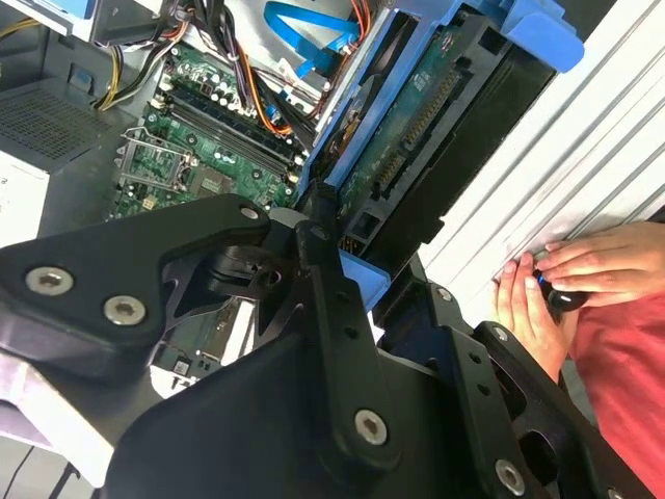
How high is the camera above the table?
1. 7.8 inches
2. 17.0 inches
2
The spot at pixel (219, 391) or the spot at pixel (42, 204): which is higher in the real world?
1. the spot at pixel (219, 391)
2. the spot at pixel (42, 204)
1
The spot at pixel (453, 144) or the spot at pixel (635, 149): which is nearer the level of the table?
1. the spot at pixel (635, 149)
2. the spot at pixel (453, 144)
1
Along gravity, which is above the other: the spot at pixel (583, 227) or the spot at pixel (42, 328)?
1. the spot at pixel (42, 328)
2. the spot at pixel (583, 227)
1
